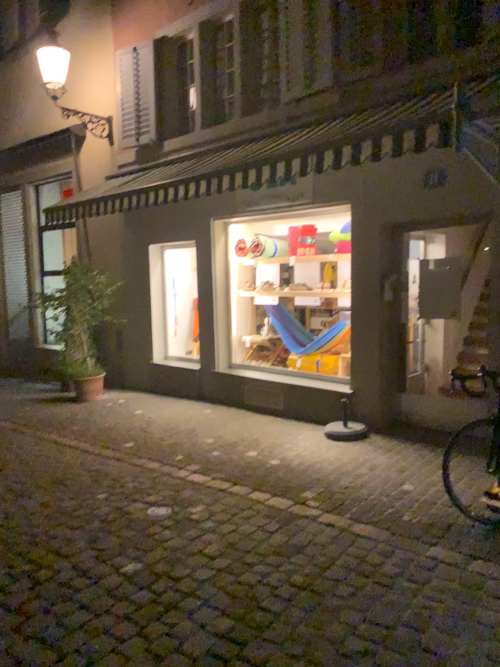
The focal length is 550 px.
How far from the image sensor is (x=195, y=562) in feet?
10.7

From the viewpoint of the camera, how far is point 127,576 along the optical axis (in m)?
3.12

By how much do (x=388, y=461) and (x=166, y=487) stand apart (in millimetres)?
1890

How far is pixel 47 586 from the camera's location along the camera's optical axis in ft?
9.92

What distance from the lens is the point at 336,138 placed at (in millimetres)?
4504

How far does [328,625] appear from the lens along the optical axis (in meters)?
2.63

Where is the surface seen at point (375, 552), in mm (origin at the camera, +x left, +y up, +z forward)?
(-755, -1354, 3316)

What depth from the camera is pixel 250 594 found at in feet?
9.55

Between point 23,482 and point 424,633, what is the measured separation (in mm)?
3398

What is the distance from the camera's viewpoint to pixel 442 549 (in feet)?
10.9

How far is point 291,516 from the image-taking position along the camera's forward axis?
3.85m

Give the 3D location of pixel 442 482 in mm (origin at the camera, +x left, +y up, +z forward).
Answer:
(-1269, -1020, 3625)

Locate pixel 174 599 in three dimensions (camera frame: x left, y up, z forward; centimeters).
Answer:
(39, -142, 288)

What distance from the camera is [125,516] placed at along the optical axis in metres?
3.94
